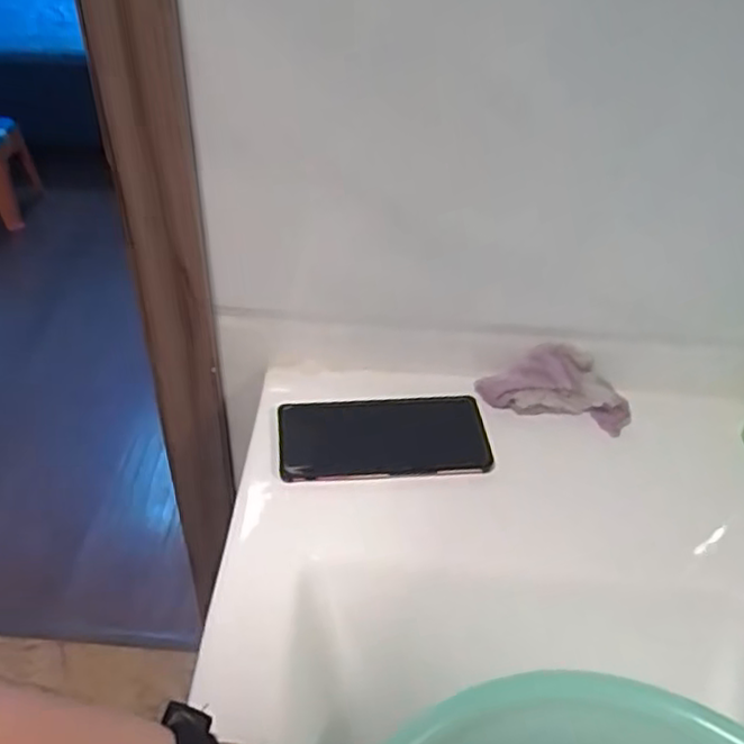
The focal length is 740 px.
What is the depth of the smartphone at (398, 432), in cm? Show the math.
Opposite edges: (278, 444), (486, 434)
Physical size across the view: about 17.0 cm
Size in pixels = sqrt((486 - 278)^2 + (444 - 434)^2) = 208 px
Depth = focal length * physical size / size in pixels = 740 * 17.0 / 208 = 60.5 cm
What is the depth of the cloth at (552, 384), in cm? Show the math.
Opposite edges: (476, 381), (631, 418)
Physical size across the view: about 13.8 cm
Size in pixels = sqrt((631 - 476)^2 + (418 - 381)^2) = 159 px
Depth = focal length * physical size / size in pixels = 740 * 13.8 / 159 = 64.2 cm
